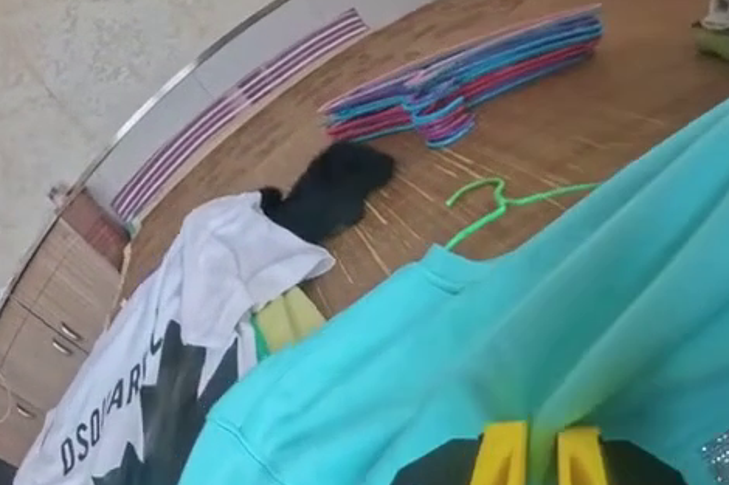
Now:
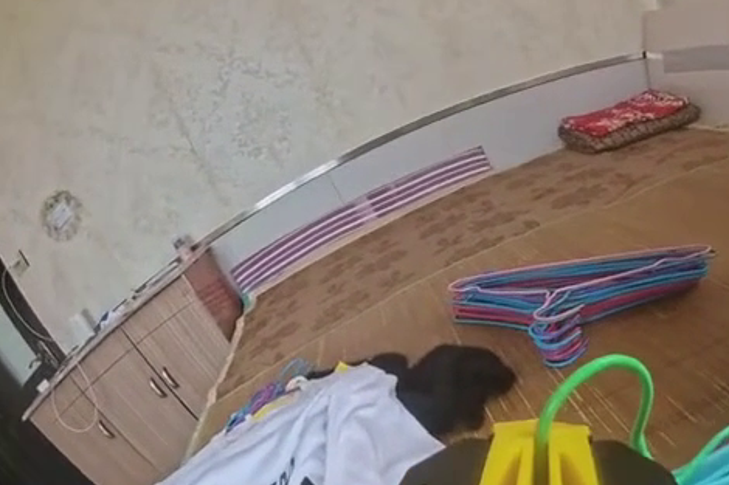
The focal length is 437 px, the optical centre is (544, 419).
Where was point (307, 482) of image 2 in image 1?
[171, 324]
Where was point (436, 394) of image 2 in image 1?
[307, 198]
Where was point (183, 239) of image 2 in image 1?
[57, 187]
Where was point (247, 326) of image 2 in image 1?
[134, 249]
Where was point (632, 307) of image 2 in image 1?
[525, 82]
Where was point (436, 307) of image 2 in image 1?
[312, 145]
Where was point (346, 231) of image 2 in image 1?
[221, 127]
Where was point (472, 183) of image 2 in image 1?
[348, 46]
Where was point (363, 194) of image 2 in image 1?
[233, 84]
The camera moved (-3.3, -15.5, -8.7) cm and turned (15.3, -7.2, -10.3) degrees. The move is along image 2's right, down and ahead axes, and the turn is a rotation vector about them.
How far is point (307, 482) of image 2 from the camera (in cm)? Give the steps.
In image 1: (171, 324)
Lens distortion: too large to triangulate
Estimated depth: about 55.2 cm
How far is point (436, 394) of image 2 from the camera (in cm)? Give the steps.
In image 1: (307, 198)
Lens distortion: too large to triangulate
Estimated depth: about 65.5 cm
